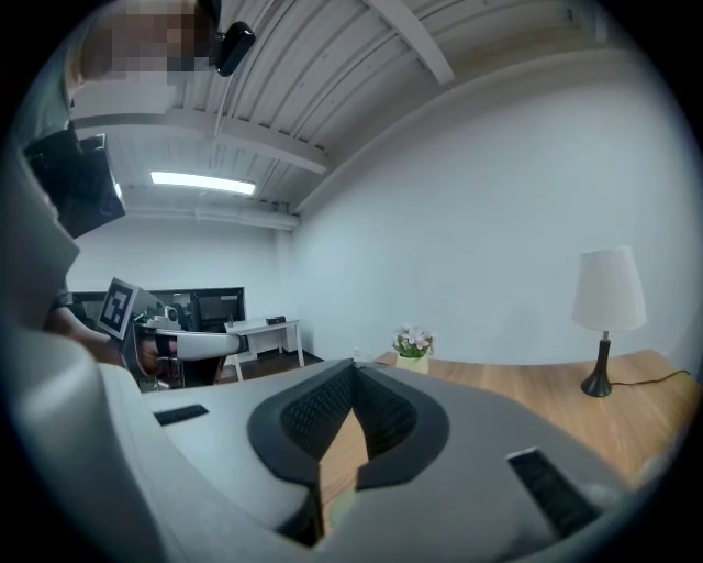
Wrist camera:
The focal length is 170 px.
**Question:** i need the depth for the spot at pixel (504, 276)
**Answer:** 82 cm

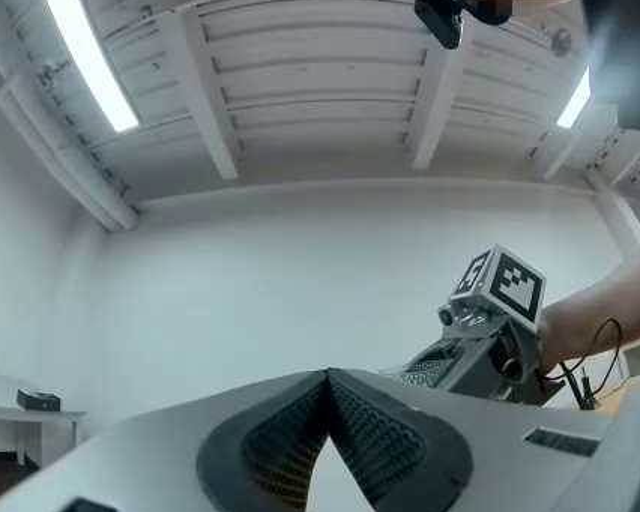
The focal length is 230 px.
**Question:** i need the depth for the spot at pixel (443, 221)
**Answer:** 170 cm

